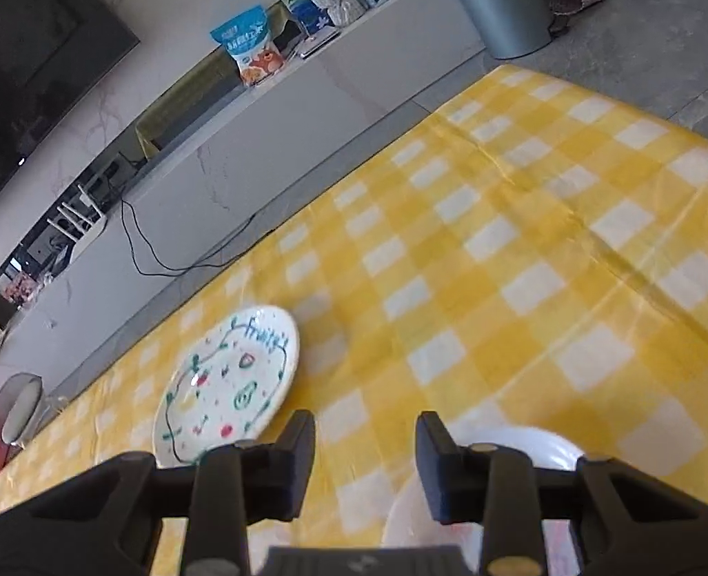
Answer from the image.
<question>What is the true 3D distance from the spot at pixel (583, 288) to the spot at pixel (285, 299) in mm? A rough figure will do.</question>
<answer>236</answer>
<question>Camera-to-spot at pixel (370, 366) range in mm? A rough figure will do.</question>
<answer>301</answer>
<question>the depth at the spot at pixel (320, 234) in mm? A rough figure will do.</question>
<answer>442</answer>
<question>From this vantage point, how far off is the spot at pixel (92, 246) in mm? A rough figure will do.</question>
<answer>1610</answer>
<question>Depth reading at the spot at pixel (285, 299) in mm? A rough figure will do.</question>
<answer>407</answer>
<question>The spot at pixel (93, 62) to the spot at pixel (92, 246), how far in mm? A rough figure will do.</question>
<answer>628</answer>
<question>In terms of distance from the camera, does the spot at pixel (583, 288) exceed the spot at pixel (93, 62)? Reply YES or NO.</question>
<answer>NO</answer>
